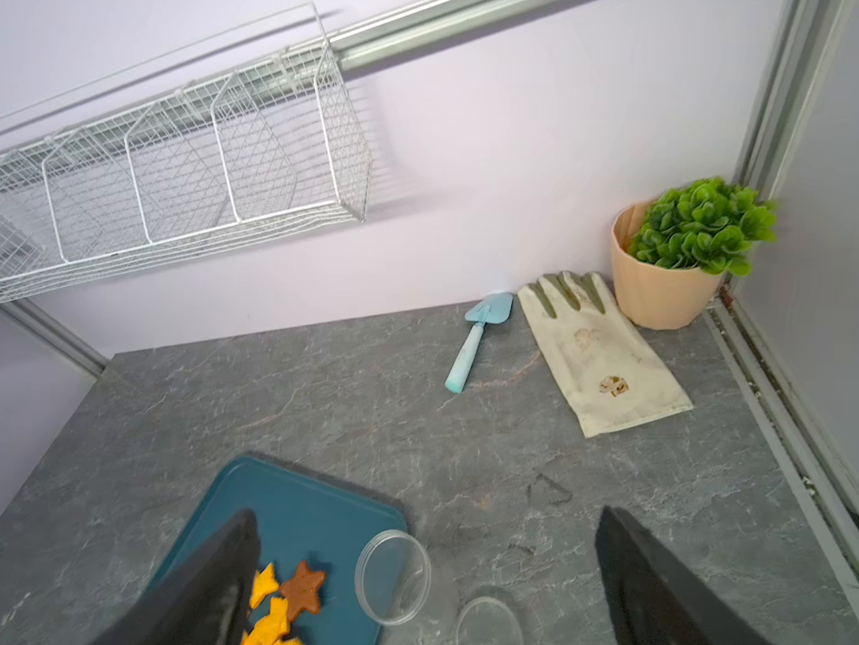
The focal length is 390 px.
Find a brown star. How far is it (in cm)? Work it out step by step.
Location: (301, 587)
Opposite edges: (283, 596), (323, 583)
Apparent size = √((323 - 283)² + (596 - 583)²) = 42 px
Physical size ≈ 4.5 cm
Depth = focal length · physical size / apparent size = 390 · 4.5 / 42 = 41.8 cm
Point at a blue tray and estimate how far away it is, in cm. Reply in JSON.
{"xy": [316, 523], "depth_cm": 49.2}
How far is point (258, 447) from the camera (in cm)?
59.1
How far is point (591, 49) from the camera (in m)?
0.396
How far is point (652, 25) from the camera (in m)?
0.379
